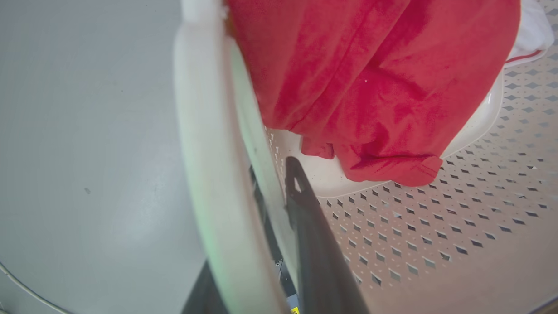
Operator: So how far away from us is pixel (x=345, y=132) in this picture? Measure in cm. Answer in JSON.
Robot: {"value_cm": 20.4}
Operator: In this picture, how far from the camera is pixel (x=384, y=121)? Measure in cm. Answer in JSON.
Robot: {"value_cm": 19.6}
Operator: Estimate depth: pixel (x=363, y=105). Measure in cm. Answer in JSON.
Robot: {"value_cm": 19.2}
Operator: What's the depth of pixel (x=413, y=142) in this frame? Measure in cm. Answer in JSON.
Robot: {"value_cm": 21.4}
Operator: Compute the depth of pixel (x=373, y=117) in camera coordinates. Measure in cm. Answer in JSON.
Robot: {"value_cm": 19.5}
